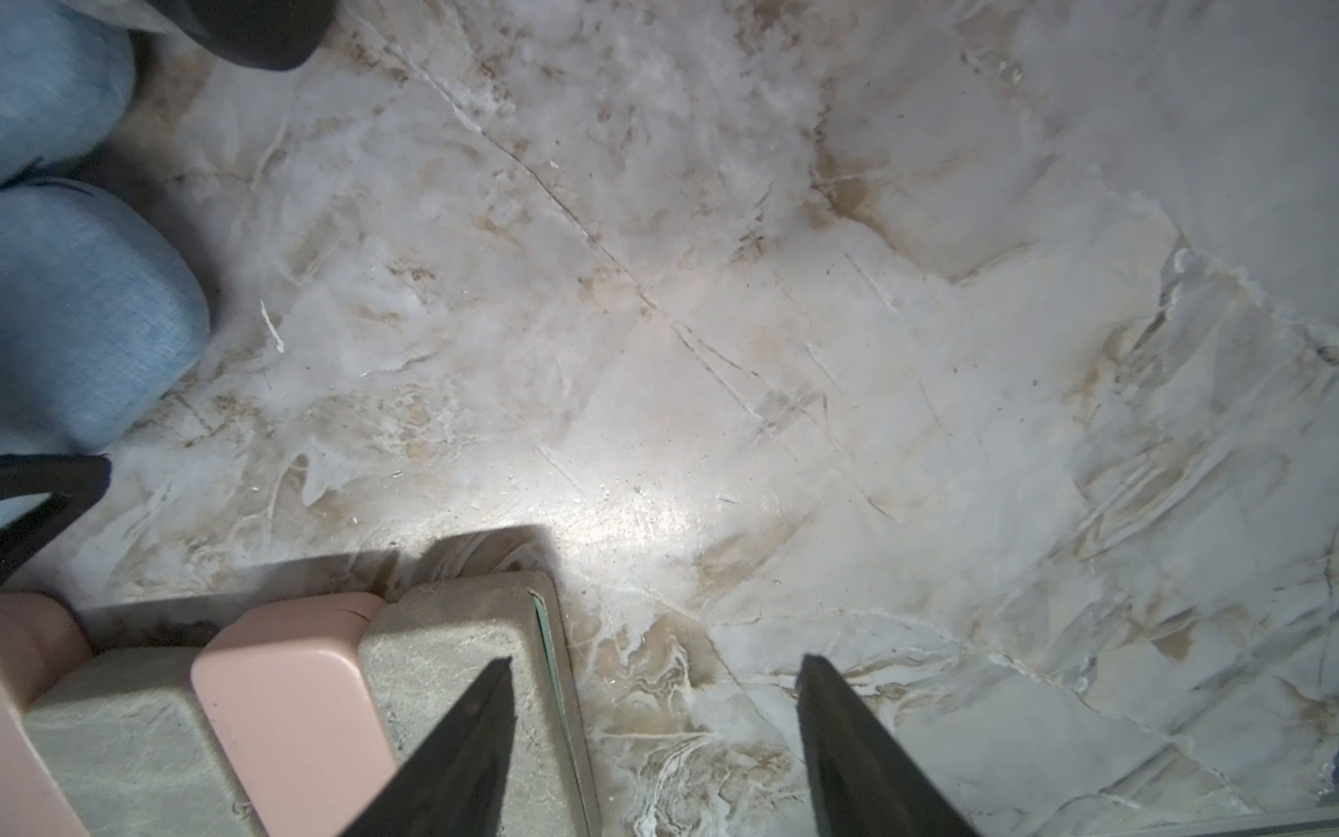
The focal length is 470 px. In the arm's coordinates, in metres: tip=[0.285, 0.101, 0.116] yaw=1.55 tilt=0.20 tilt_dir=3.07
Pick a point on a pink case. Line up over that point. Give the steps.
Pink case: at (276, 675)
Going straight down, the gripper lands at: (660, 476)
Error right in the image: about -0.148 m
Error up in the image: about -0.065 m
Image right, in the arm's axes = (cos(yaw), sin(yaw)) = (cos(1.55), sin(1.55)) = (0.021, 1.000)
Image up, in the arm's axes = (-sin(yaw), cos(yaw)) = (-1.000, 0.021)
Move = error right * image right + error up * image up = -0.148 * (0.021, 1.000) + (-0.065) * (-1.000, 0.021) = (0.062, -0.149) m
Goal = tip + move = (0.285, 0.101) + (0.062, -0.149) = (0.347, -0.048) m
Length of the move = sqrt(0.062^2 + (-0.149)^2) = 0.161 m
Lined up before the move (within 0.02 m)? 0.161 >= 0.02, so no
